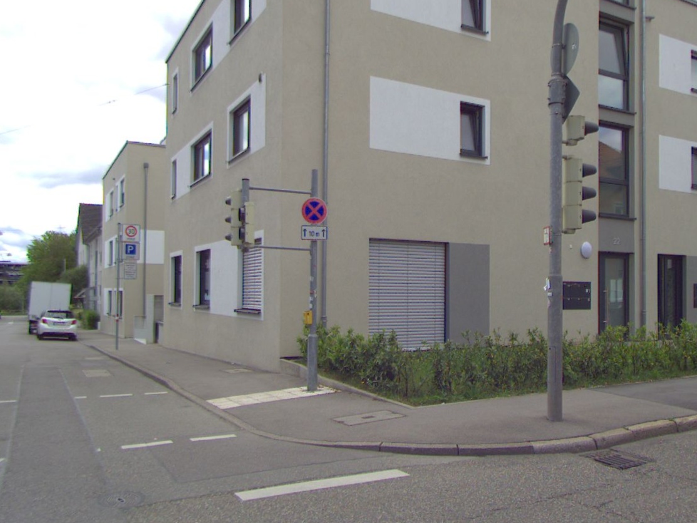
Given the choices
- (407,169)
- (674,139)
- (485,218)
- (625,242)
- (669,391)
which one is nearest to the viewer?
(669,391)

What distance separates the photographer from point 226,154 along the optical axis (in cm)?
1558

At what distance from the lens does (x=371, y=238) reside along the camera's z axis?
1328cm

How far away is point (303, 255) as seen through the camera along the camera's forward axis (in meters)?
12.4

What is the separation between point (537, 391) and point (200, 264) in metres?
12.5

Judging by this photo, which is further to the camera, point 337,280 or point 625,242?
point 625,242

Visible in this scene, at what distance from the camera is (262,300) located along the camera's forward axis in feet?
42.5

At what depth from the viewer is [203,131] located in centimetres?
1830

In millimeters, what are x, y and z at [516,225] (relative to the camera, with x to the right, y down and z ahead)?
(4158, -867, 15032)

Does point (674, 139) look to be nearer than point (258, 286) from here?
No

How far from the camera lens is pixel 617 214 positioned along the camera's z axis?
1671cm

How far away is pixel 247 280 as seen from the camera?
14217 millimetres

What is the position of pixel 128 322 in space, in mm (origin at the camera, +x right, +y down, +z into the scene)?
(-11209, 2988, 31974)

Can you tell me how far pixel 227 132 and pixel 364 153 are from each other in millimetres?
4310

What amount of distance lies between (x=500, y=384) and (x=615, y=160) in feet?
37.1

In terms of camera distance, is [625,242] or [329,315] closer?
[329,315]

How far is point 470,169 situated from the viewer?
14.4 meters

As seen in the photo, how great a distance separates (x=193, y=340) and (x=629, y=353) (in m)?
12.2

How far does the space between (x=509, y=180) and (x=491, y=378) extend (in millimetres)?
7239

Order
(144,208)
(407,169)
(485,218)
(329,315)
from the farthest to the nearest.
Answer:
(144,208), (485,218), (407,169), (329,315)

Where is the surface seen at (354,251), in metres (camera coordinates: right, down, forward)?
(0.13, -0.20, 12.94)

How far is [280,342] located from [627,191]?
10998 mm

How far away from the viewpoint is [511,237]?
1493 centimetres
